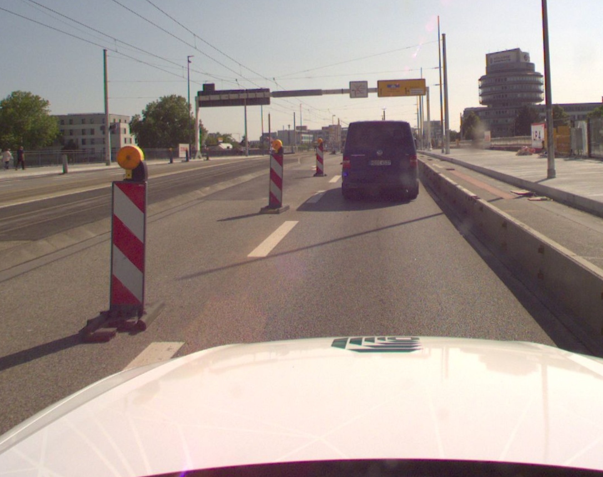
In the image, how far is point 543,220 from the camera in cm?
920

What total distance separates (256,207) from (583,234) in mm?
6690

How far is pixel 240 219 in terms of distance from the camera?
10939mm

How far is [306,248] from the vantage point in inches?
310

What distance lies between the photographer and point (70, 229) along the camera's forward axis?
884cm

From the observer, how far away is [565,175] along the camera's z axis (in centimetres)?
1552

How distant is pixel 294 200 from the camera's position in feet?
44.0

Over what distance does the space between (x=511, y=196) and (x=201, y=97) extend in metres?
57.9

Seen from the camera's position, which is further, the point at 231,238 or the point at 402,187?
the point at 402,187

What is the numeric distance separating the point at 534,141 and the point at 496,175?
17.7 meters

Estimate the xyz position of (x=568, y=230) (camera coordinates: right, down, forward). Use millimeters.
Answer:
(4254, -97, 8240)

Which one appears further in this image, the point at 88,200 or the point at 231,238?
the point at 88,200

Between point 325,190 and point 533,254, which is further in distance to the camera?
point 325,190

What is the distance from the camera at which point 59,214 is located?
1081cm

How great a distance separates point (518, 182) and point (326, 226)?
9436 millimetres

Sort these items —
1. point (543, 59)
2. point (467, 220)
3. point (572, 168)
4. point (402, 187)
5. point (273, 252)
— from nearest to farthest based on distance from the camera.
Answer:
point (273, 252) → point (467, 220) → point (402, 187) → point (543, 59) → point (572, 168)

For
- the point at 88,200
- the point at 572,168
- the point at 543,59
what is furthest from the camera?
the point at 572,168

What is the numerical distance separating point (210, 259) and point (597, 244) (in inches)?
203

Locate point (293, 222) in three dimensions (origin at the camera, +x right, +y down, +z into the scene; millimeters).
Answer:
(-102, -309, 10004)

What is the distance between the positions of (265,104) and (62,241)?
59932 mm

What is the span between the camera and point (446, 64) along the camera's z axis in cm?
4087

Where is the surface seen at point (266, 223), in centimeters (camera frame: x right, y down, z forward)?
(-58, -28, 988)

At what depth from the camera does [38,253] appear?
25.5ft
